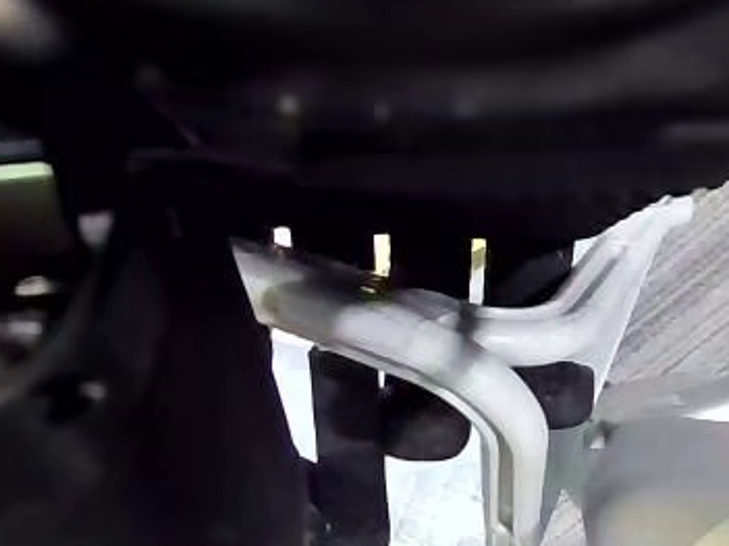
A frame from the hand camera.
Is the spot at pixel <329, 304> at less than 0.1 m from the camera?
Yes
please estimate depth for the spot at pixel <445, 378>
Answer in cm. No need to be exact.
7 cm
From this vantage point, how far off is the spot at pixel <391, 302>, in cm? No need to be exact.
7 cm
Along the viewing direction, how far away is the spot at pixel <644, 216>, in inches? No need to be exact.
4 in
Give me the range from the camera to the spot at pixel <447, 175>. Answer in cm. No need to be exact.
5 cm
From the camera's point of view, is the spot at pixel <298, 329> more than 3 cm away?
Yes
